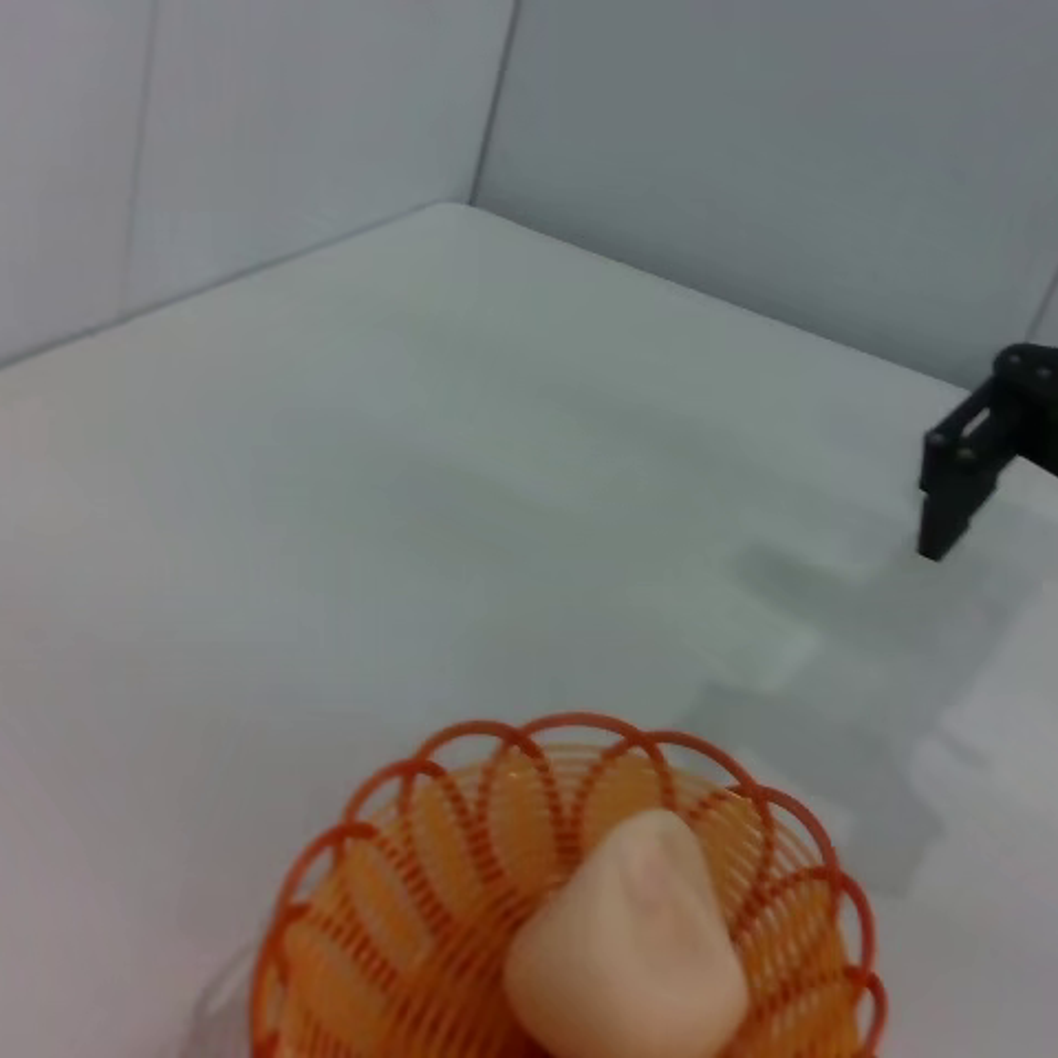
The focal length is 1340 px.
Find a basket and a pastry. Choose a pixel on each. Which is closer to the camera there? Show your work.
Basket: pixel (397, 929), depth ≈ 31.8 cm
Pastry: pixel (620, 951), depth ≈ 28.7 cm
Compare the depths: 28.7 < 31.8
Answer: pastry
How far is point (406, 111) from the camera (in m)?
0.811
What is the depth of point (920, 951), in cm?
40.3
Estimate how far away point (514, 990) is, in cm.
29.7
